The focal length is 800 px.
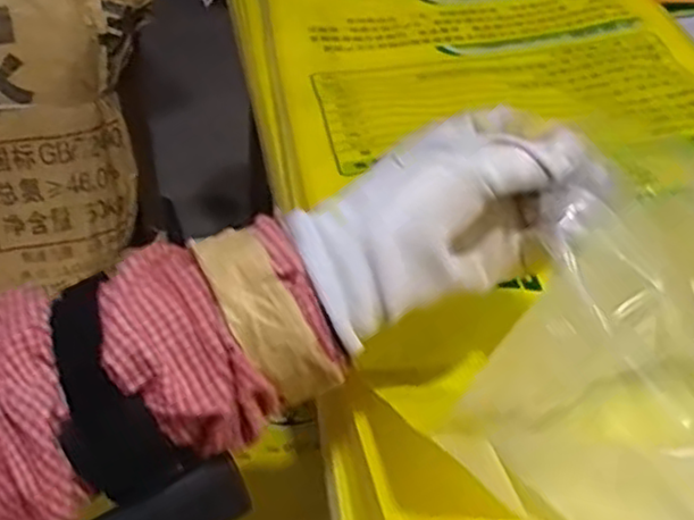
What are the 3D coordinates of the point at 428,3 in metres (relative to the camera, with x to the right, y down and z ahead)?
(0.083, -0.262, 0.809)

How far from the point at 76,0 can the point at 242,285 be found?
842mm

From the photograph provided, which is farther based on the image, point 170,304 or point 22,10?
point 22,10

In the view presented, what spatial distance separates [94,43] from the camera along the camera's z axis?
1.046 metres

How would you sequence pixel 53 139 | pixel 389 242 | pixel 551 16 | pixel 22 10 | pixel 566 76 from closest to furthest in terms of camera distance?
pixel 389 242 < pixel 566 76 < pixel 551 16 < pixel 22 10 < pixel 53 139

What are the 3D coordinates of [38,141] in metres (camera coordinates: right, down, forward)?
(-0.434, -0.167, 1.086)

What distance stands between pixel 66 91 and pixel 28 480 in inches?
34.14

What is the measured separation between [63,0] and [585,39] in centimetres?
65.5

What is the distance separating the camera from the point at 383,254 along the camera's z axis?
334 millimetres

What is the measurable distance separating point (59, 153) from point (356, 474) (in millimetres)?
843

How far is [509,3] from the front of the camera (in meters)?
0.809

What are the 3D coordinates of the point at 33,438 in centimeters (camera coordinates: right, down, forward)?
(-11.7, 6.6, 29.5)

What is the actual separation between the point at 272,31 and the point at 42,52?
41.5 cm

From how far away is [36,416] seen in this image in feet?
0.972

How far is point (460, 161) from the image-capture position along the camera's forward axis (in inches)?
13.22

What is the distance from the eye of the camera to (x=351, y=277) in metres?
0.334

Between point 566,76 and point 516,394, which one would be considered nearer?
point 516,394

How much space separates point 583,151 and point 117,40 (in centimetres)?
88.4

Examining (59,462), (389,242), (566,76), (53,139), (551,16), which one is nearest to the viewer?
(59,462)

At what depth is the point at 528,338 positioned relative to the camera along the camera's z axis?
1.137ft

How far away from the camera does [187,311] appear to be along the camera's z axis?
0.320m

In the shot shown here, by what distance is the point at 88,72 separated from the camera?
1061mm

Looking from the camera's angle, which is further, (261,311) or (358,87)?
(358,87)
